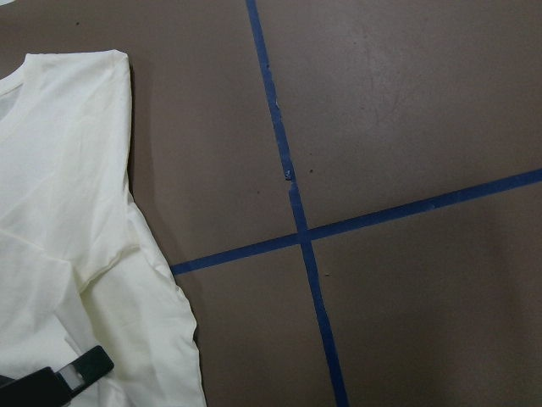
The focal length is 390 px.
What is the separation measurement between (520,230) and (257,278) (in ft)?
0.727

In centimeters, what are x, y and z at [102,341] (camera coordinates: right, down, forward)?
(-16.9, 13.8, 38.9)

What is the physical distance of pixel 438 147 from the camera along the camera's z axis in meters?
0.337

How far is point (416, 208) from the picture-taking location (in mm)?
332

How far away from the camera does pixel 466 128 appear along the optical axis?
334 mm

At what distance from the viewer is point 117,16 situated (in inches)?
18.33

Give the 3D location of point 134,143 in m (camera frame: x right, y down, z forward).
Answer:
(-0.150, -0.064, 0.425)

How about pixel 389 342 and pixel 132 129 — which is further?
pixel 132 129

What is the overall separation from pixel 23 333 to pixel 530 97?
539 mm

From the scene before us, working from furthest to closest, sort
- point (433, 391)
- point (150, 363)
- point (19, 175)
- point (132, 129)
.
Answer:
point (19, 175) → point (132, 129) → point (150, 363) → point (433, 391)

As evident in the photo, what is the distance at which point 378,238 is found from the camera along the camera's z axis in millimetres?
336

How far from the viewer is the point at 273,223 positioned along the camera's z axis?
1.195 feet

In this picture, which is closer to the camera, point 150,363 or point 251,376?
point 251,376

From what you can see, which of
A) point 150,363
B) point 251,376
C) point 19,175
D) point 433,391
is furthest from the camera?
point 19,175

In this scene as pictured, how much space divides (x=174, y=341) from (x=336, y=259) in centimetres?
17.0

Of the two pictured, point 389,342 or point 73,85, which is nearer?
point 389,342

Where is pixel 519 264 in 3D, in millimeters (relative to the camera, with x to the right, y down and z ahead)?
(195, 49, 308)

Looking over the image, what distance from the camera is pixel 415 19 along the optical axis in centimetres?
36.2

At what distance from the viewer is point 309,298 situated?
13.48 inches

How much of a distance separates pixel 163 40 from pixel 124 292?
0.910ft

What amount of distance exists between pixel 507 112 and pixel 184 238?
311mm

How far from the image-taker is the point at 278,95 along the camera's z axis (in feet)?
1.270

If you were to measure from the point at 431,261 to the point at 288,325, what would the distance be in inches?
5.21
